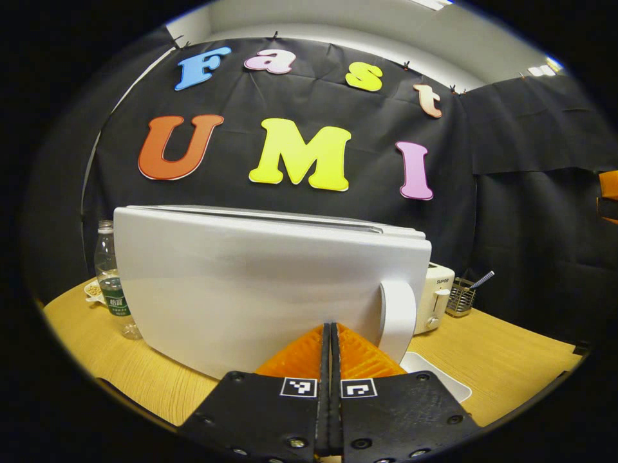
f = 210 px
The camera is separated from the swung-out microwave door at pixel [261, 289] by 12.6 cm.
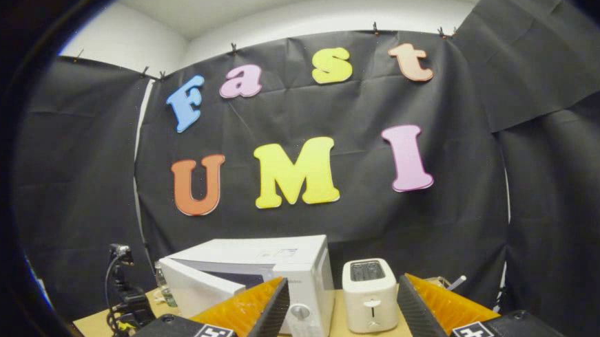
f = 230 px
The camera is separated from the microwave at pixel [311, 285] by 37.7 cm.
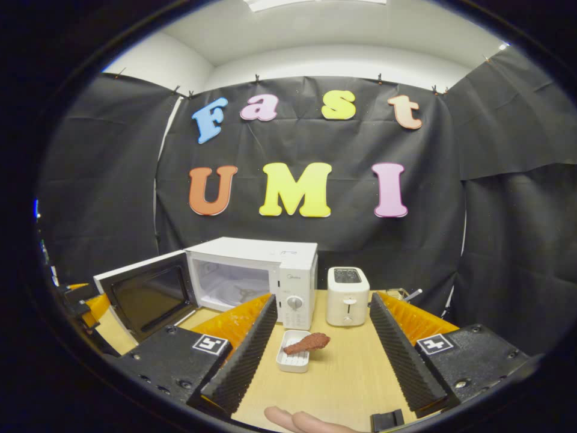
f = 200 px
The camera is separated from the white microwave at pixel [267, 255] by 57.9 cm.
